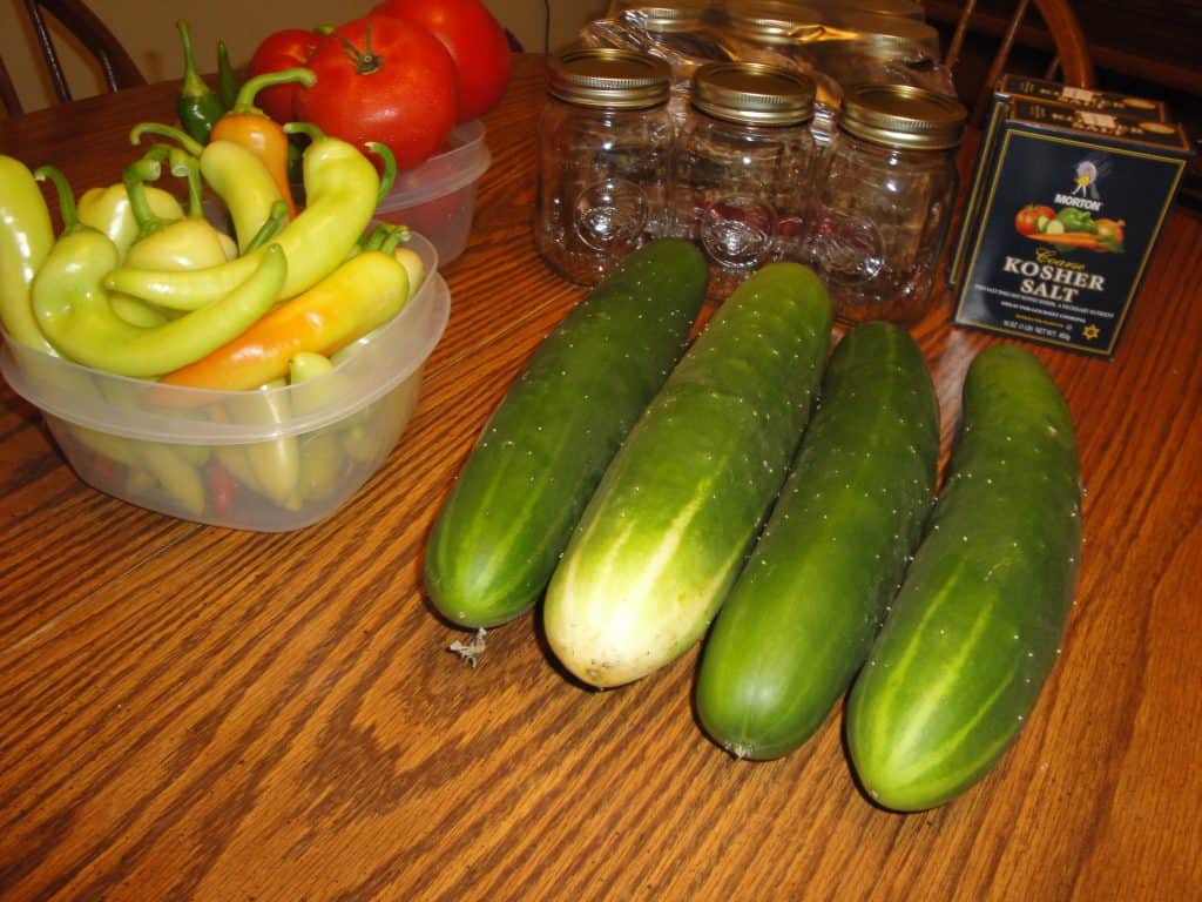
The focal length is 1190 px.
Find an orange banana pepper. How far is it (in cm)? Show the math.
Position in the image: (304, 324)
Edge pixels: (162, 383), (405, 271)
Size in the image = √((405 - 162)² + (383 - 271)²) = 268 px
True size ≈ 11.7 cm
Distance from the camera = focal length · true size / size in the image = 1190 · 11.7 / 268 = 52.0 cm
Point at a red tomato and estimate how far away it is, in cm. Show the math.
Position in the image: (383, 88)
Edge pixels: (309, 59), (454, 115)
Size in the image = √((454 - 309)² + (115 - 59)²) = 155 px
True size ≈ 8.8 cm
Distance from the camera = focal length · true size / size in the image = 1190 · 8.8 / 155 = 67.6 cm
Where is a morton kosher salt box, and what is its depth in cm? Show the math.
Position in the image: (1067, 221)
Edge pixels: (1017, 337), (1120, 110)
Size in the image = √((1120 - 1017)² + (337 - 110)²) = 249 px
True size ≈ 14.3 cm
Distance from the camera = focal length · true size / size in the image = 1190 · 14.3 / 249 = 68.3 cm
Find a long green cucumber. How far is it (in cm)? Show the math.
Position in the image: (977, 594)
Edge pixels: (911, 807), (1045, 370)
Size in the image = √((1045 - 911)² + (807 - 370)²) = 457 px
True size ≈ 17.9 cm
Distance from the camera = focal length · true size / size in the image = 1190 · 17.9 / 457 = 46.6 cm
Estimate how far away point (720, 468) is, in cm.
49.5
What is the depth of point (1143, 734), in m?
0.50
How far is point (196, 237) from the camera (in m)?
0.51
